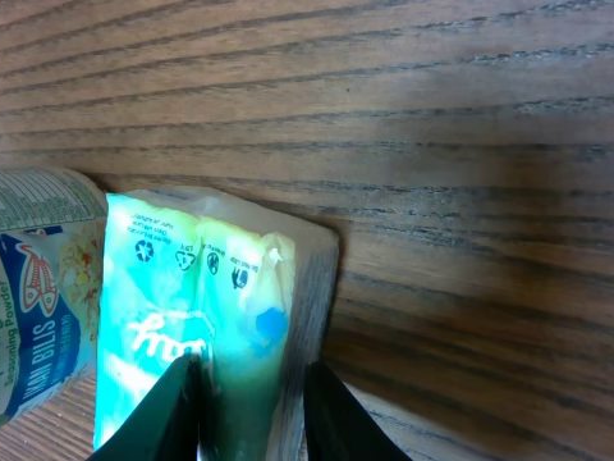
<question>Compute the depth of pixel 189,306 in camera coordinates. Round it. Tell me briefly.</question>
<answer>The depth of pixel 189,306 is 0.09 metres.</answer>
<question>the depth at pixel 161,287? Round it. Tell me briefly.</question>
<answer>Seen from the camera, pixel 161,287 lies at a depth of 0.09 metres.</answer>
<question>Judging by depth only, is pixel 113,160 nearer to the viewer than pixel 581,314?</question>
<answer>no</answer>
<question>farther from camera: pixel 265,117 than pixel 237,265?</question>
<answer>yes</answer>
